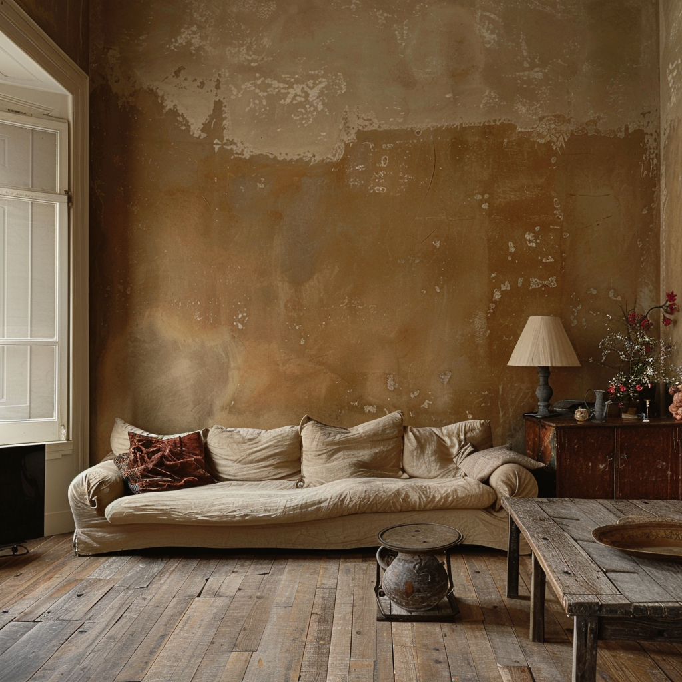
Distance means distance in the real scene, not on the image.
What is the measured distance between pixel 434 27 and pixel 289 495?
3880 millimetres

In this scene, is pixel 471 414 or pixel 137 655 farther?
pixel 471 414

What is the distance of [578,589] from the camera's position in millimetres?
1868

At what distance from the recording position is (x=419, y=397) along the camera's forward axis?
486 cm

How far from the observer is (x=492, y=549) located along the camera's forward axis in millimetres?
3975

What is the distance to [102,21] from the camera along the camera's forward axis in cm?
495

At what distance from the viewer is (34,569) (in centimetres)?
359

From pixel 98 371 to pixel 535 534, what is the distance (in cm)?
374

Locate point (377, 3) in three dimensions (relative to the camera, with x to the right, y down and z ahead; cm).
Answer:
(30, -278, 494)

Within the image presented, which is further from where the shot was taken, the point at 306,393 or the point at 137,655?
the point at 306,393

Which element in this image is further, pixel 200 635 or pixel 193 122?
pixel 193 122

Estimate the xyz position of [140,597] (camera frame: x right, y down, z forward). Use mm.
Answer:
(-1055, 1350, 3162)

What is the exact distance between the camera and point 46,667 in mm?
2426

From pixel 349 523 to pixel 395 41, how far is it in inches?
150

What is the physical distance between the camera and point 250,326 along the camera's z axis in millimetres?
4926

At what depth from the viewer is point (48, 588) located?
328cm

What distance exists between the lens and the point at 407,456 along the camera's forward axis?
4434 millimetres

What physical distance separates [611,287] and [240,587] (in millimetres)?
3633

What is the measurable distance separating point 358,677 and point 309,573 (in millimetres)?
1208

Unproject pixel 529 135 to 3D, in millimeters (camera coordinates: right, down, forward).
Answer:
(1535, -1676, 4895)

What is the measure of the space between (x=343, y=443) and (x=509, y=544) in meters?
1.58
